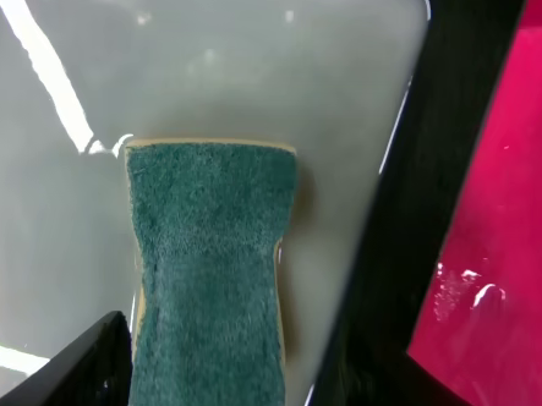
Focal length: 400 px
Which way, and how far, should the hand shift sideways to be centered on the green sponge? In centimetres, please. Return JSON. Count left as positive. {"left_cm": 0.6}
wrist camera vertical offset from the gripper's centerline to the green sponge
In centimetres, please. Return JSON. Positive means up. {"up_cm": 2.0}
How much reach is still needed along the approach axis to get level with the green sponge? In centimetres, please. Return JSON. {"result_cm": 4.0}
